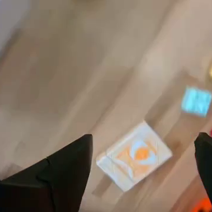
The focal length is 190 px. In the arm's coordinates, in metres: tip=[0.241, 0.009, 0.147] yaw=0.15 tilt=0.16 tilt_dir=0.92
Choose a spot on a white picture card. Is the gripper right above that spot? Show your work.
White picture card: at (133, 156)
Where the gripper would land: (120, 93)
Offset right in the image ≈ 0.016 m
Offset up in the image ≈ -0.086 m
Image right, in the arm's axes = (cos(yaw), sin(yaw)) = (cos(0.15), sin(0.15)) = (0.989, 0.149)
Image up, in the arm's axes = (-sin(yaw), cos(yaw)) = (-0.149, 0.989)
Move = offset right · image right + offset up · image up = 0.016 · (0.989, 0.149) + (-0.086) · (-0.149, 0.989) = (0.029, -0.083) m
New position = tip + move = (0.241, 0.009) + (0.029, -0.083) = (0.270, -0.074) m
Distance to move = √(0.029² + (-0.083)²) = 0.088 m
Lined up (within 0.02 m)? 0.088 ≥ 0.02, so no
